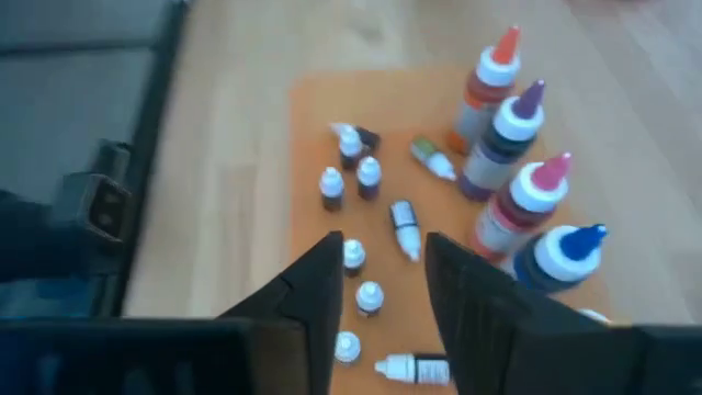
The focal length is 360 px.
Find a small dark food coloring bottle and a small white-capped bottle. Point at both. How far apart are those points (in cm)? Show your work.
Small dark food coloring bottle: at (330, 181), depth ≈ 28.0 cm
Small white-capped bottle: at (369, 294), depth ≈ 24.1 cm
Difference across the image ≈ 8.3 cm
Depth difference = 28.0 − 24.1 = 3.9 cm
Distance = √(difference across the image² + depth difference²) = √(8.3² + 3.9²) = 9.2 cm
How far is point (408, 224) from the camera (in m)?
0.283
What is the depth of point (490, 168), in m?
0.277
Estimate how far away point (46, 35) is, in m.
0.422
